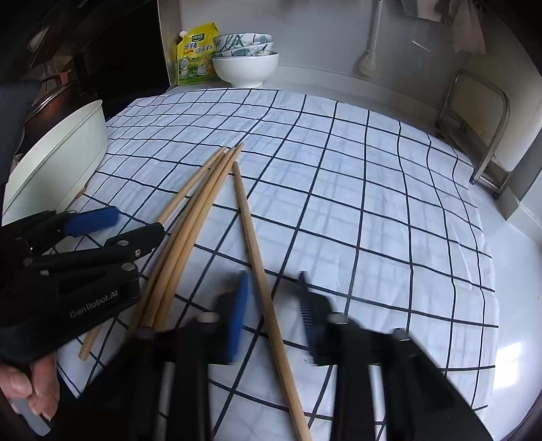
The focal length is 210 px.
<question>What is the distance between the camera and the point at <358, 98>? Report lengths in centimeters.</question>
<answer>About 34.3 cm.</answer>
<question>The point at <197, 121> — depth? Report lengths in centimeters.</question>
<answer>About 25.3 cm.</answer>
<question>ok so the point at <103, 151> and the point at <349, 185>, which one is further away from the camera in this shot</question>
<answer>The point at <103, 151>.</answer>
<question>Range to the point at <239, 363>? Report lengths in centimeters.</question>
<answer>About 9.9 cm.</answer>
